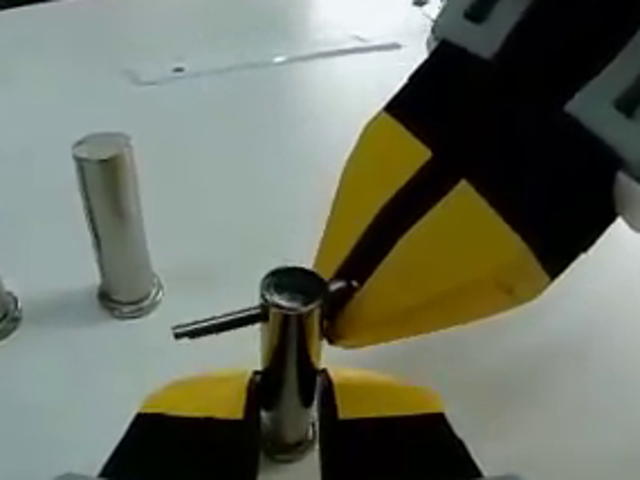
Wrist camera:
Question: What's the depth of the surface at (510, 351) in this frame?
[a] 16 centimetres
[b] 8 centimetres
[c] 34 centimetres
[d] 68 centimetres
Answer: [a] 16 centimetres

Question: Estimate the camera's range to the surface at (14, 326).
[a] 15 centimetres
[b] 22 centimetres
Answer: [a] 15 centimetres

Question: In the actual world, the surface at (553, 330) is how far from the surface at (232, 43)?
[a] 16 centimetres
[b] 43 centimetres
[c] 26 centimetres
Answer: [b] 43 centimetres

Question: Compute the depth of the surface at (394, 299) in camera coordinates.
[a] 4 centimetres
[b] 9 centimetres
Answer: [b] 9 centimetres

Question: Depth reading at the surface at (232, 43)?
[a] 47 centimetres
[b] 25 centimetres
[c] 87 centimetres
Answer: [a] 47 centimetres

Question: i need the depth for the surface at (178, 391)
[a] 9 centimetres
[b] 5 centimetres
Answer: [a] 9 centimetres

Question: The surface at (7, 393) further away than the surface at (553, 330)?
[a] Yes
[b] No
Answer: [b] No

